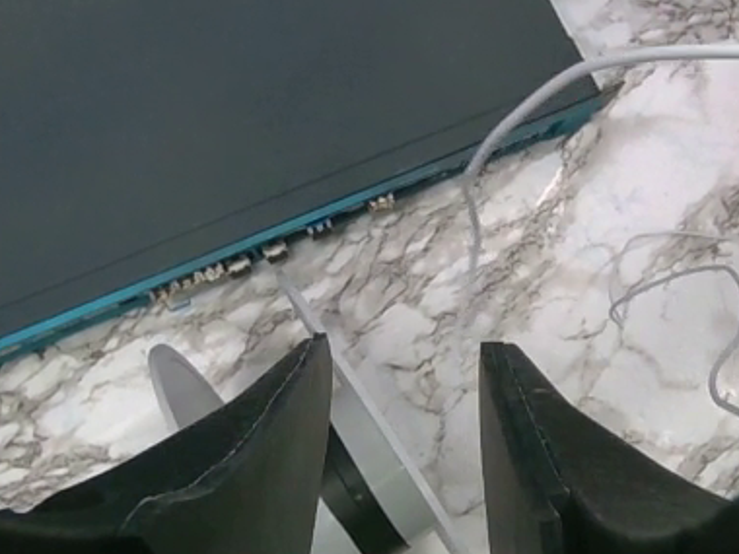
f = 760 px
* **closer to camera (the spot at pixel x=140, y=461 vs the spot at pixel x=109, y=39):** The spot at pixel x=140, y=461.
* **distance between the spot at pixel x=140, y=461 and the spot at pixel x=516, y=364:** 6.3 centimeters.
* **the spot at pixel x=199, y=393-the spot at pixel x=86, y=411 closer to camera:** The spot at pixel x=199, y=393.
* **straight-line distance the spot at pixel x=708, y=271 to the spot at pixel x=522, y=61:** 18.5 centimeters.
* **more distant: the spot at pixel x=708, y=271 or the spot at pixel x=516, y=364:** The spot at pixel x=708, y=271.
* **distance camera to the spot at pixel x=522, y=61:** 46.2 centimeters.
